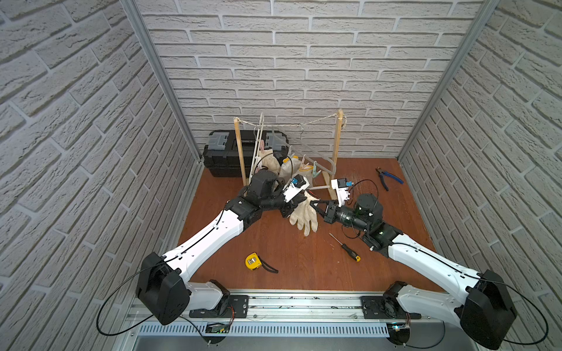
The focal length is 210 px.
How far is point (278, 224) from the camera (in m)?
0.96
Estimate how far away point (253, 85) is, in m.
0.95
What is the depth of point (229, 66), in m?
0.89
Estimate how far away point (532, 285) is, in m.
0.59
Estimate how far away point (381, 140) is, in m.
1.18
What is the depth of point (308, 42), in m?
0.81
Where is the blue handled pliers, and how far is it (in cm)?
(382, 173), 114.7 cm
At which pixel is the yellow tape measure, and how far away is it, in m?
(253, 261), 0.832 m
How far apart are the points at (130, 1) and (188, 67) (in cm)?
24.7
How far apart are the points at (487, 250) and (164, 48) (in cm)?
138.5
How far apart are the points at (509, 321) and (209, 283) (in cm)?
71.7
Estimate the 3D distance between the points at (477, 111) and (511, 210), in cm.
35.9
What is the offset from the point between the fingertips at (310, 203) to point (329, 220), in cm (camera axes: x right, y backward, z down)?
4.9, 8.3, 4.3
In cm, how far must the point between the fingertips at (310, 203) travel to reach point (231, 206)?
29.2
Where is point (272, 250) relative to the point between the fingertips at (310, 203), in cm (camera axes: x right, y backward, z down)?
-14.4, -15.0, 21.5
